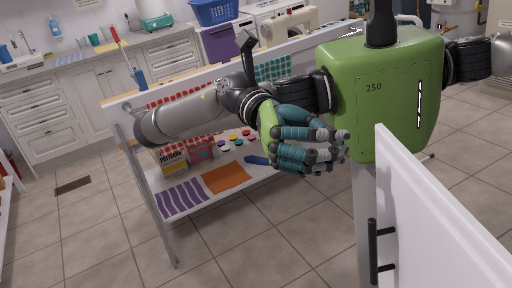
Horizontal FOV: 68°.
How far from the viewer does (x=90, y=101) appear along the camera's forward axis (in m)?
3.369

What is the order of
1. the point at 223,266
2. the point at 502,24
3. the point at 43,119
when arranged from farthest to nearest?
the point at 43,119 > the point at 502,24 > the point at 223,266

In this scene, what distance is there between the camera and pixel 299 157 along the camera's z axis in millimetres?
482

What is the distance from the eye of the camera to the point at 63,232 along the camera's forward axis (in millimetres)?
2684

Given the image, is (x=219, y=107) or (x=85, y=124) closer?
(x=219, y=107)

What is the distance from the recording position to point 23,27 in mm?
3425

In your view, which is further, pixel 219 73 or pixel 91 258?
pixel 91 258

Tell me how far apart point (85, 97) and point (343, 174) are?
2.314m

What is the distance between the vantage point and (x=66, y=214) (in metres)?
2.869

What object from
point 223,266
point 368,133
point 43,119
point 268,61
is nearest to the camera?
point 368,133

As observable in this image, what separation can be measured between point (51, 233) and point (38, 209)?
0.417 metres

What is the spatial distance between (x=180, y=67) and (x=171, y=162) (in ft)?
4.829

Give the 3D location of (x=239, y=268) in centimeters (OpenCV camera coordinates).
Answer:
(-9.2, 69.7, 211.4)

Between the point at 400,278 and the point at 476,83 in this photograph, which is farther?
the point at 476,83

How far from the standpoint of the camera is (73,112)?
3.338 meters

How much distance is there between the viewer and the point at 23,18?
3400 mm

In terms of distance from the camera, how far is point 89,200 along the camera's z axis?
2.977 metres

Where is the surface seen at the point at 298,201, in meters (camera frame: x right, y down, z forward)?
(0.283, 0.383, 2.514)

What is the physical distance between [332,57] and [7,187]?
304.8cm

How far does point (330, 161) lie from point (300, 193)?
2.124 metres

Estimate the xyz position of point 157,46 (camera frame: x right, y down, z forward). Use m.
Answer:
(-0.904, -0.895, 3.465)

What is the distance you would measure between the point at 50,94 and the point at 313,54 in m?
2.336

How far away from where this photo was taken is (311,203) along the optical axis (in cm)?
247.4
